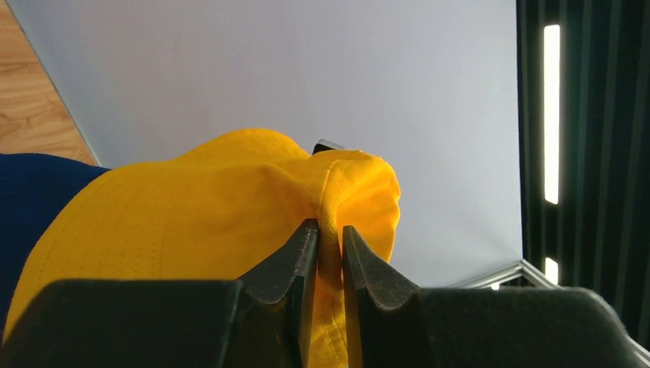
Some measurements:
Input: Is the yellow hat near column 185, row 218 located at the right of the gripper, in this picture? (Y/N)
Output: N.
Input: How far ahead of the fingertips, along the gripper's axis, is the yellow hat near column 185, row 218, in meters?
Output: Approx. 0.006 meters.
